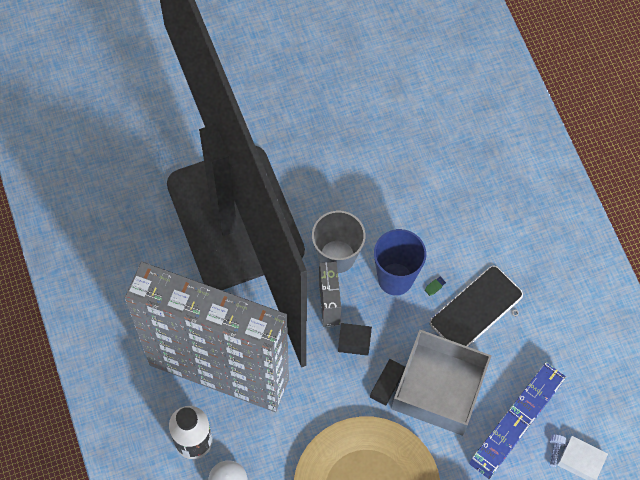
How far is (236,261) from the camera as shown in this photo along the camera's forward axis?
6.838ft

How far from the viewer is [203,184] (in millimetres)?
2135

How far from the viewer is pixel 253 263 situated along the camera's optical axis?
6.835 ft

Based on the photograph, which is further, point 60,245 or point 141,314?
point 60,245

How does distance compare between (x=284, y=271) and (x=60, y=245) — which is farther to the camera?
(x=60, y=245)

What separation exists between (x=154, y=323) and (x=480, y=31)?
82.3 cm

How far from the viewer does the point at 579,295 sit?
208.0 centimetres

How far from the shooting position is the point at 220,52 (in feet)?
7.348

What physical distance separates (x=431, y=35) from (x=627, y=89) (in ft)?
2.865

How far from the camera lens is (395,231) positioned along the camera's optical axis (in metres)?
2.000

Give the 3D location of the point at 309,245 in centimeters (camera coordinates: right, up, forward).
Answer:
(-1.7, -0.9, 210.7)

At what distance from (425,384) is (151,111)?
642mm

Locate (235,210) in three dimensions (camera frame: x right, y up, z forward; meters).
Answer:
(-0.135, 0.047, 2.118)

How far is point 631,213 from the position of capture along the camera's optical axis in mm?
2857

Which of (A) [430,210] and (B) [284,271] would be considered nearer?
(B) [284,271]

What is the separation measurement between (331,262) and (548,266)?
1.171 feet

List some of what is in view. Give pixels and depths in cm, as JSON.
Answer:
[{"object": "box", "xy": [210, 336], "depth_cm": 176.2}, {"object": "bin", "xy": [441, 382], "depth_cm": 202.0}]

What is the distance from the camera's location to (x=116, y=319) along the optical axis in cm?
205.6
